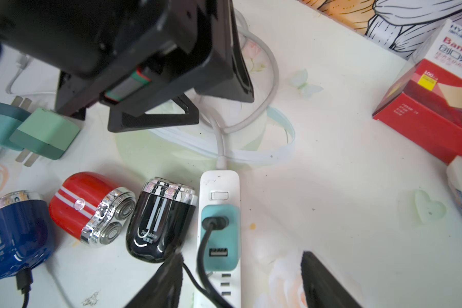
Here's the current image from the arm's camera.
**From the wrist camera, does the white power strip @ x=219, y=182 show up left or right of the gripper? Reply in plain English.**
Compared with the jaws, the white power strip @ x=219, y=182 is off to the left.

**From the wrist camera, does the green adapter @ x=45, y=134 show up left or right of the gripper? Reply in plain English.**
Compared with the jaws, the green adapter @ x=45, y=134 is off to the left.

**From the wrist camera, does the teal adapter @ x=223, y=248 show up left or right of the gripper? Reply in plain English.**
Compared with the jaws, the teal adapter @ x=223, y=248 is off to the left.

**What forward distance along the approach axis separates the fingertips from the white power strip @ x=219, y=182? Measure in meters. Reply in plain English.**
The remaining forward travel before the fingers are even with the white power strip @ x=219, y=182 is 0.084 m.

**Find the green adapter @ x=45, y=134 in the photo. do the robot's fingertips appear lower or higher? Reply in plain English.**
The robot's fingertips are lower in the photo.

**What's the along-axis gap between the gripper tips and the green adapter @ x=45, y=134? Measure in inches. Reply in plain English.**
Moving straight along its axis, the tool tip reaches the level of the green adapter @ x=45, y=134 after 4.7 in.

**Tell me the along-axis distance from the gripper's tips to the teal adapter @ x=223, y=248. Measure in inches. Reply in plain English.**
The remaining forward travel before the fingers are even with the teal adapter @ x=223, y=248 is 0.6 in.

